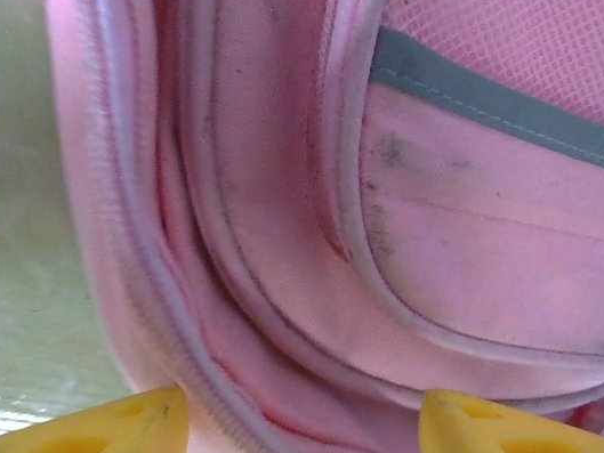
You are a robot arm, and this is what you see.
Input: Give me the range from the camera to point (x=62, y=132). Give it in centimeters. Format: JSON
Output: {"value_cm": 11.0}
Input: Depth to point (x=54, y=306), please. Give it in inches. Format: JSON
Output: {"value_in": 4.8}
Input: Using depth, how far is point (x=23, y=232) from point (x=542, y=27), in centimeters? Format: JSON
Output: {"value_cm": 13.6}
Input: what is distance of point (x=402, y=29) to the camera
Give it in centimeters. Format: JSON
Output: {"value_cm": 9.7}
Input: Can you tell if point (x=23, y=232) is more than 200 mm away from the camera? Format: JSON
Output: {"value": false}
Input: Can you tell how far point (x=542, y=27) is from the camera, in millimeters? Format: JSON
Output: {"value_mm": 106}
